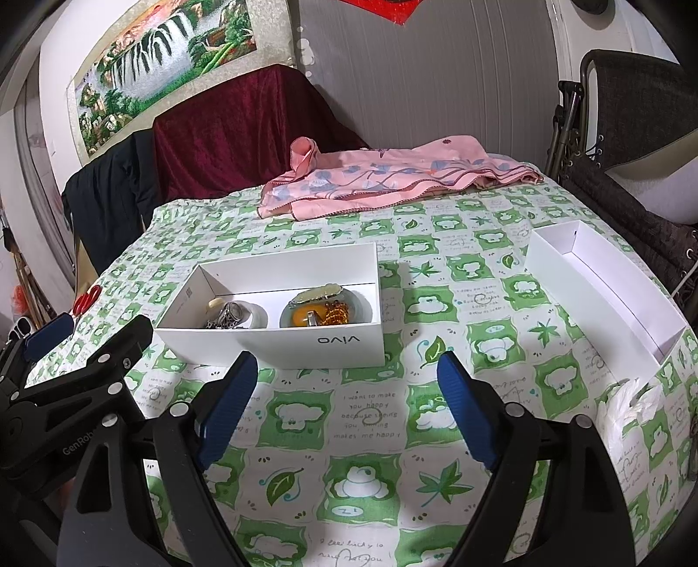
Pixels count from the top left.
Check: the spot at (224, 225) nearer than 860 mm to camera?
Yep

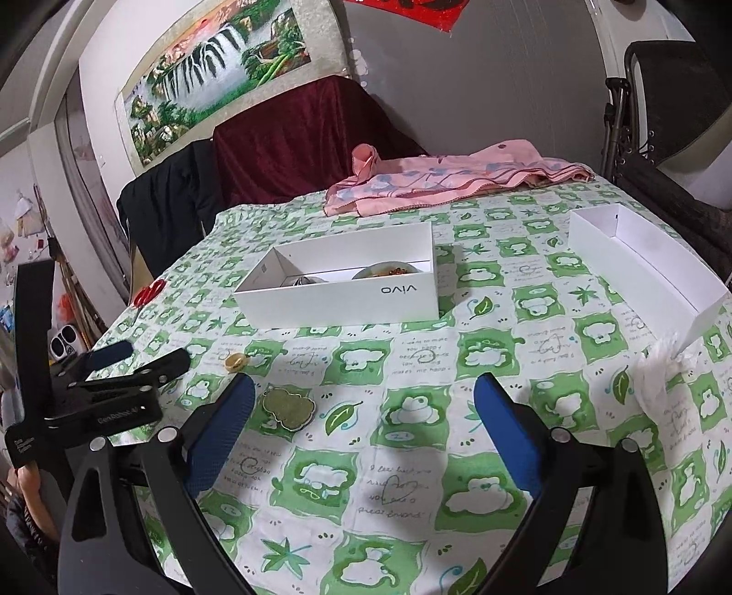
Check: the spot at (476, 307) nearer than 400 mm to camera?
Yep

